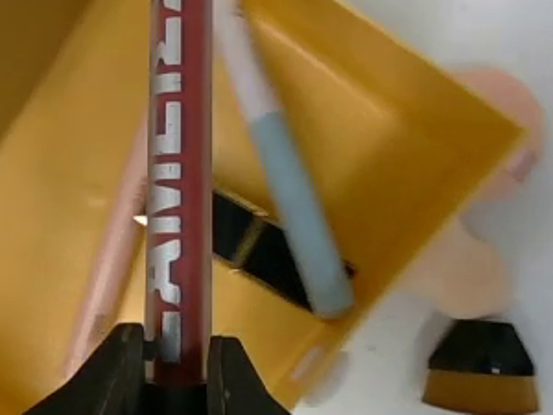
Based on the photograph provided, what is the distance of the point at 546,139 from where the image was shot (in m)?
0.328

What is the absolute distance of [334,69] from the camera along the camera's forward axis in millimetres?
264

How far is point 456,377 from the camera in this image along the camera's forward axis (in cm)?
29.8

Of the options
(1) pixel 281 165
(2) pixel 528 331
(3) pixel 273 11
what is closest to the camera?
(1) pixel 281 165

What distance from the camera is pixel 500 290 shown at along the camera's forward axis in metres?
0.304

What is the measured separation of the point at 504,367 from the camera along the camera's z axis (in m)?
0.296

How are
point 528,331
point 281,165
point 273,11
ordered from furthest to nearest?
1. point 528,331
2. point 273,11
3. point 281,165

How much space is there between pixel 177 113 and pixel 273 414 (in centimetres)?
7.2

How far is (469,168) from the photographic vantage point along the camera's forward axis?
24.0 cm

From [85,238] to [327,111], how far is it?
9.9 centimetres

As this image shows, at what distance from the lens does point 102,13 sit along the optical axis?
0.873 feet

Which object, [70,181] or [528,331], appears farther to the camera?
[528,331]

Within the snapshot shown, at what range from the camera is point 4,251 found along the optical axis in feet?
0.854

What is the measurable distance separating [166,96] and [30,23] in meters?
0.139

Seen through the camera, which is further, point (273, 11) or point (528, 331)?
point (528, 331)

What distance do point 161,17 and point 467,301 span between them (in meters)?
0.196

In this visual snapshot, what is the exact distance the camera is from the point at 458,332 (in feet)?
0.995

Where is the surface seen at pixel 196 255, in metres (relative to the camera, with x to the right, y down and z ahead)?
(-0.016, 0.010, 0.145)

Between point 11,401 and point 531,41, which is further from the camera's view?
point 531,41

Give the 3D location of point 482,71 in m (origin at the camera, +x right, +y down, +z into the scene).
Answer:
(0.088, -0.059, 0.330)

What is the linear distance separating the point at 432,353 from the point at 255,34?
0.492 ft

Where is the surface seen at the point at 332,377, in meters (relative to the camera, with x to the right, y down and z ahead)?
(0.025, 0.076, 0.322)

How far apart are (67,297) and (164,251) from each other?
13.0 cm
